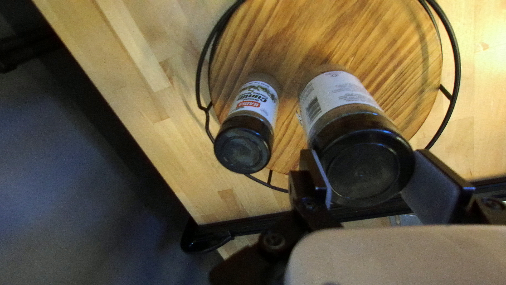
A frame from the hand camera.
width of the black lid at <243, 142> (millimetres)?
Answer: approx. 42 millimetres
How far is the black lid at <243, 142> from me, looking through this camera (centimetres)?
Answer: approx. 20.2 centimetres
